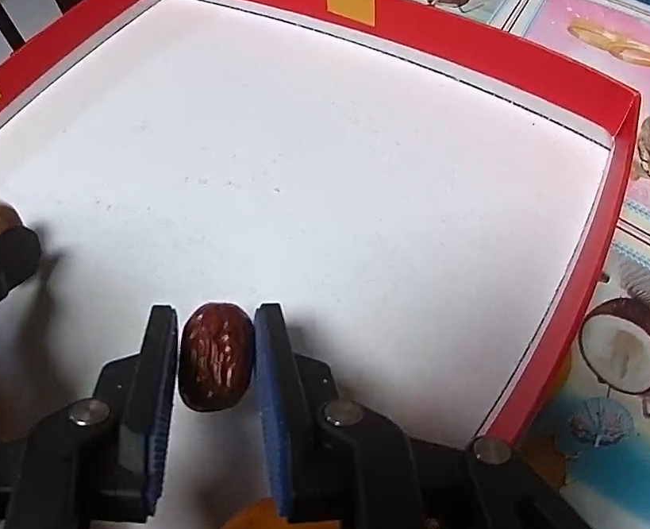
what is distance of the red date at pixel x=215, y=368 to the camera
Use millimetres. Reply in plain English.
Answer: The red date at pixel x=215, y=368 sits 111 millimetres from the camera.
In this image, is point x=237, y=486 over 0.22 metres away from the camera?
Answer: No
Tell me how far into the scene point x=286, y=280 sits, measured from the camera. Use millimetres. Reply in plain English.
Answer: Looking through the camera, point x=286, y=280 is about 148 millimetres away.
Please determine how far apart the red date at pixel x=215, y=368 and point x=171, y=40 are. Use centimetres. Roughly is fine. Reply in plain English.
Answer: The distance of the red date at pixel x=215, y=368 from point x=171, y=40 is about 18 centimetres.
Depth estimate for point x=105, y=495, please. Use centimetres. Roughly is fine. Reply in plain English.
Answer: Point x=105, y=495 sits 7 centimetres from the camera.
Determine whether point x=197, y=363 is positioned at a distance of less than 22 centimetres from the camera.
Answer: Yes
